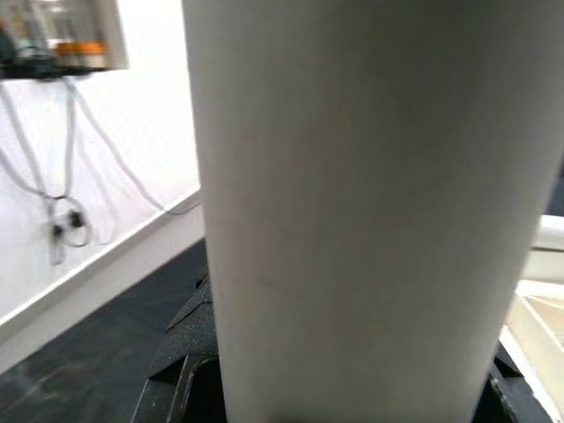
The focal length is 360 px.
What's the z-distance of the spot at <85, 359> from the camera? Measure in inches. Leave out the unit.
11.2
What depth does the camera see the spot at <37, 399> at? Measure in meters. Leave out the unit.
0.254
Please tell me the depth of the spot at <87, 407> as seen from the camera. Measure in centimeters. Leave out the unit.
24.7
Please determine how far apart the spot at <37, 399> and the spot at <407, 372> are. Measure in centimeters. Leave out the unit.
29.9
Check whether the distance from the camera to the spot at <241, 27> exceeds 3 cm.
Yes
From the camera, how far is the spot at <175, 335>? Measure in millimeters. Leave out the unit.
70
